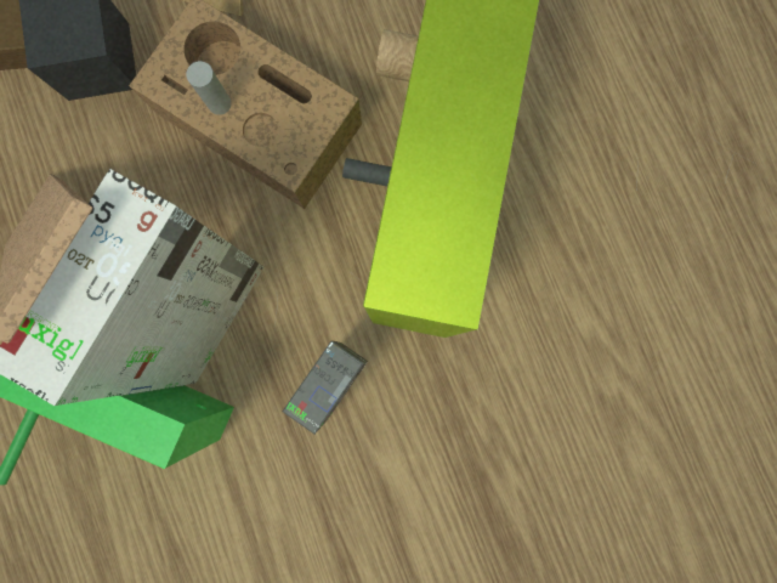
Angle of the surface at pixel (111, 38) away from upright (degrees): 0°
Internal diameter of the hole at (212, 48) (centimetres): 3.7 cm
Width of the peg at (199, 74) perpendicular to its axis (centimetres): 1.5 cm
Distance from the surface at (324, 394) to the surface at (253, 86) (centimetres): 20.5 cm
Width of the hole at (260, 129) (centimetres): 2.3 cm
